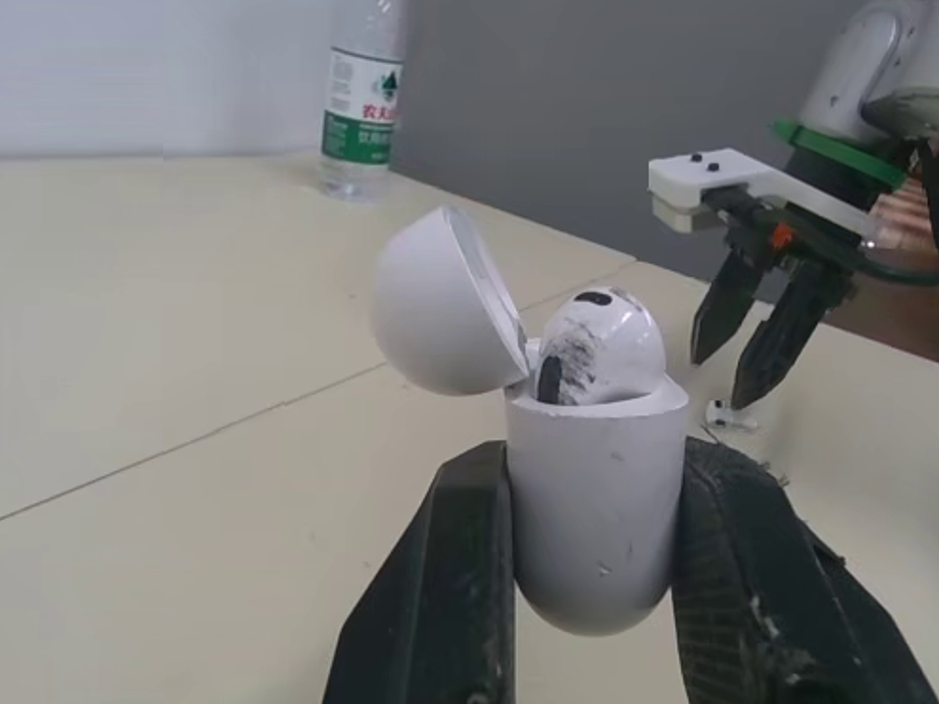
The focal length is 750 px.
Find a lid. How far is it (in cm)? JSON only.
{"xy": [444, 315], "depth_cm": 8.0}
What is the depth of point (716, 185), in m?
0.335
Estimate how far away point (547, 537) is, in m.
0.080
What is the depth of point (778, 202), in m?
0.343
